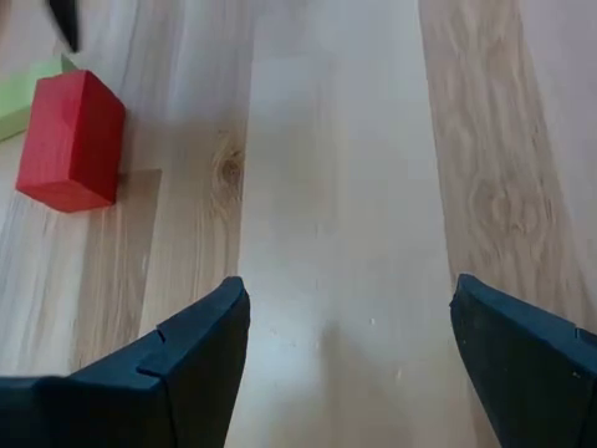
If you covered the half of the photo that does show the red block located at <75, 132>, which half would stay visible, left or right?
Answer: Right.
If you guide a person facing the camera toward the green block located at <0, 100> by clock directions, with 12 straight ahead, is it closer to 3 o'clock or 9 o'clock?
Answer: 3 o'clock.
